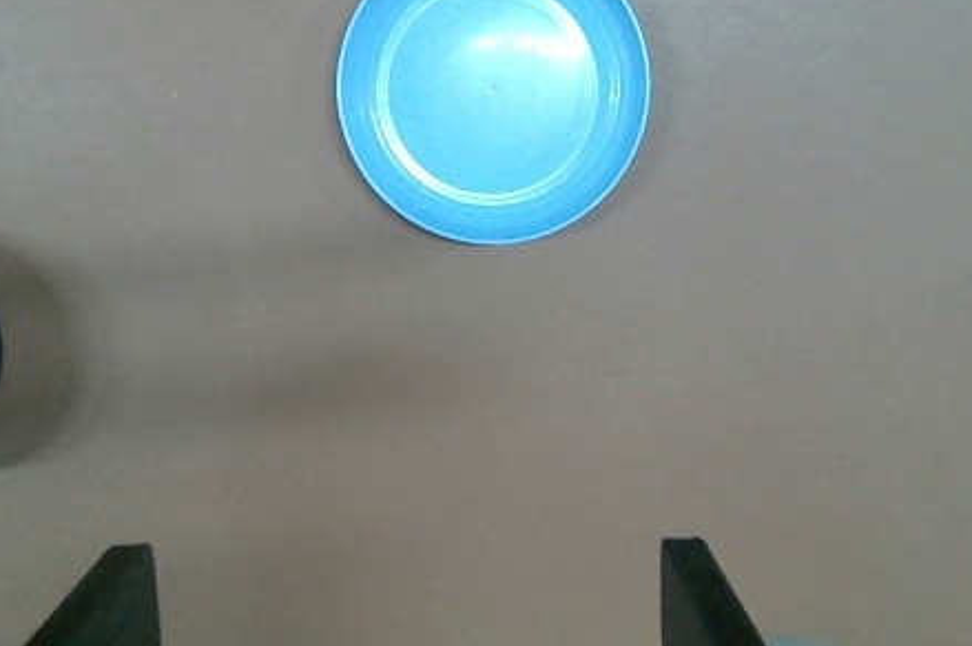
- Estimate how far from the lens the light-blue plate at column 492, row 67 is.
A) 121.5 centimeters
B) 25.2 centimeters
C) 267.0 centimeters
D) 55.3 centimeters
- D) 55.3 centimeters
- Q: in the tool frame, how should the end effector translate to align with the light-blue plate?
A) 3.2 centimeters to the left, 12.6 centimeters up
B) 3.2 centimeters to the right, 12.6 centimeters up
C) 3.2 centimeters to the left, 12.6 centimeters down
D) 3.2 centimeters to the right, 12.6 centimeters down
- B) 3.2 centimeters to the right, 12.6 centimeters up
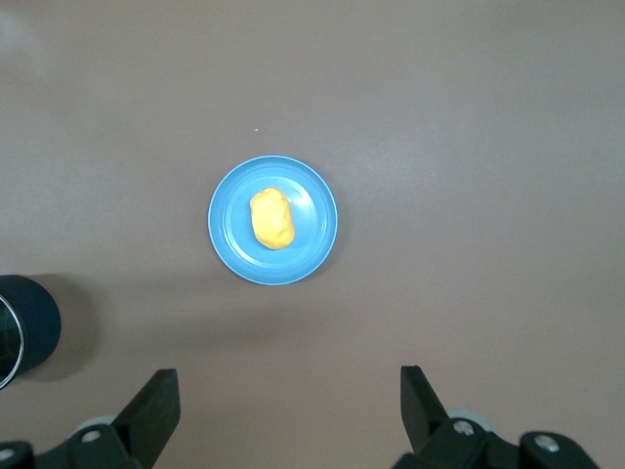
- Estimate how far from the lens the light-blue plate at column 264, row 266 is.
A) 27.9 centimeters
B) 59.4 centimeters
- B) 59.4 centimeters
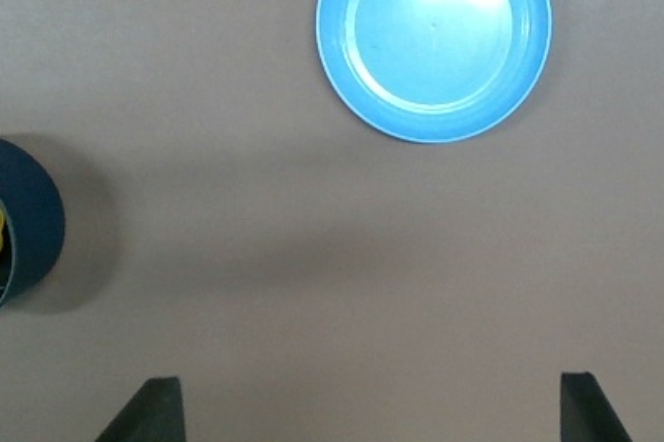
- Estimate how far from the lens the light-blue plate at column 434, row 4 is.
A) 7.1 centimeters
B) 54.9 centimeters
C) 27.8 centimeters
D) 14.1 centimeters
- B) 54.9 centimeters
